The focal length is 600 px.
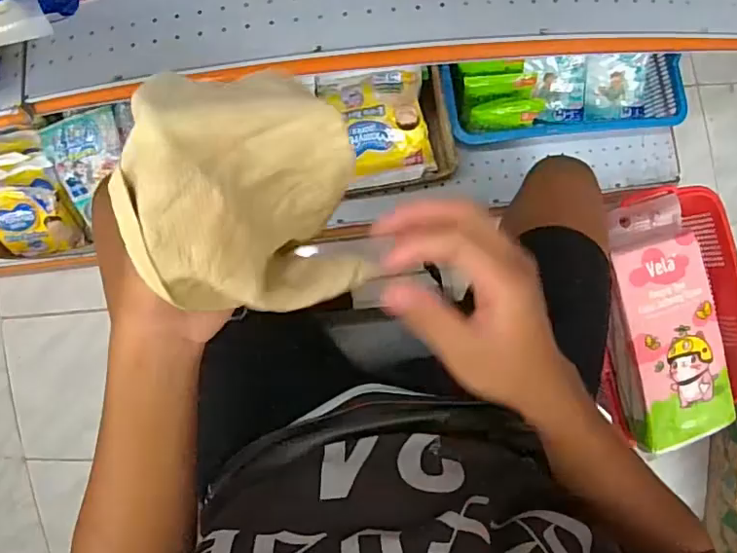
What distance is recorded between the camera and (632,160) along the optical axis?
35.87 inches

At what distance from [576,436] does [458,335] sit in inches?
4.47

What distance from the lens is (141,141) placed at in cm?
24.5

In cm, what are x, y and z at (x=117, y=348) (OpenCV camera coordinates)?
(-13.5, 4.1, 30.3)

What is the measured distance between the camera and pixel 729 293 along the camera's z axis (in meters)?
0.898

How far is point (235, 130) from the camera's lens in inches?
10.16

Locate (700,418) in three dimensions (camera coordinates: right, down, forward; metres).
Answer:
(0.502, 0.227, 0.790)

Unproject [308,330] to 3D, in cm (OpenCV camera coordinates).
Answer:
(-6.7, 6.1, 66.8)

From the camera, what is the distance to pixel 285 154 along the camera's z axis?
11.48 inches

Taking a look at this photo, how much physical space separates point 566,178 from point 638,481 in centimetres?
45.9

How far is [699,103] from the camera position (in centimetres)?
110.1

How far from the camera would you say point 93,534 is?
0.334m

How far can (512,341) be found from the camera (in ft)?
1.061

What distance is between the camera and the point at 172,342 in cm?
30.4
